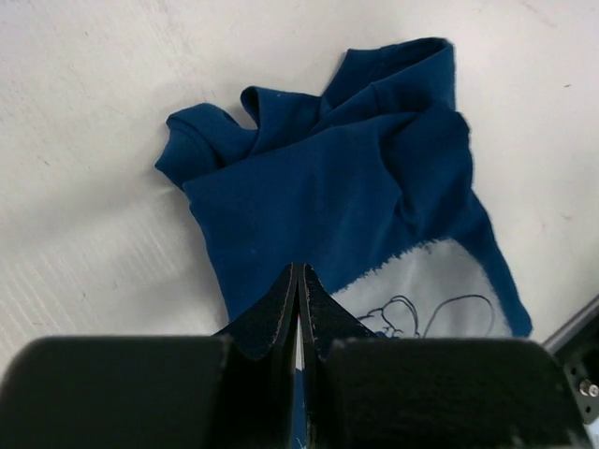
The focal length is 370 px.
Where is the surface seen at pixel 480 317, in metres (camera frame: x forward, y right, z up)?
(0.212, 0.113, -0.049)

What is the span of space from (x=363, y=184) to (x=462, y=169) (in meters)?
0.059

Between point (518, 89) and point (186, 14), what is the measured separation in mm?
254

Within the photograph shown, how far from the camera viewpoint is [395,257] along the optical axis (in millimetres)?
202

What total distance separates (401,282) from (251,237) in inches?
3.53

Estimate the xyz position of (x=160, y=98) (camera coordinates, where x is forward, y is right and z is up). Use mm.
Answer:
(202, -73, 76)

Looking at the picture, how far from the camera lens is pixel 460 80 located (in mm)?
262

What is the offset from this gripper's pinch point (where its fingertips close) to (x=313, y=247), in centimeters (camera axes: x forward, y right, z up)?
(3.1, 1.2, 1.1)

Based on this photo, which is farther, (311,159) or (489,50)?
(489,50)

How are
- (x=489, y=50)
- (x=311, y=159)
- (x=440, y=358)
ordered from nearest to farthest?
(x=440, y=358) < (x=311, y=159) < (x=489, y=50)

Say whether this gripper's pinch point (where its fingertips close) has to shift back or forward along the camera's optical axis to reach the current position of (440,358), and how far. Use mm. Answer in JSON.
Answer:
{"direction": "back", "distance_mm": 119}

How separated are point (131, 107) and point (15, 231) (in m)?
0.087

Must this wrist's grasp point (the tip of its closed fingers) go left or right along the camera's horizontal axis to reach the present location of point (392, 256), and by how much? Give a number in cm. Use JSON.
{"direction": "right", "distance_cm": 5.8}

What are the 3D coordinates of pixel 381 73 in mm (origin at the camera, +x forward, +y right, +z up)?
(225, 57, 102)

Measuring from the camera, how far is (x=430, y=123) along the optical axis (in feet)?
0.643

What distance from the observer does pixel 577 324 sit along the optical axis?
0.311 m

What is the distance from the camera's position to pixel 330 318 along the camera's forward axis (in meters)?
0.088

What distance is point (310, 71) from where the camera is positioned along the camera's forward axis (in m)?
0.228

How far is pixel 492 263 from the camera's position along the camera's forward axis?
212mm

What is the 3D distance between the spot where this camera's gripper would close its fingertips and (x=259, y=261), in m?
0.031

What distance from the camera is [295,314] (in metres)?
0.094

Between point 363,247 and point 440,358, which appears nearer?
point 440,358

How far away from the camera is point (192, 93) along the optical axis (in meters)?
0.207

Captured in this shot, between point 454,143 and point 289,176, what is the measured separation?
0.093 metres

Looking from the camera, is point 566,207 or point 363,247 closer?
point 363,247

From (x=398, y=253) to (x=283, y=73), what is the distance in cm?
13.0

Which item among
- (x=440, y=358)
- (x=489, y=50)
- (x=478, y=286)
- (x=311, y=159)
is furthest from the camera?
(x=489, y=50)
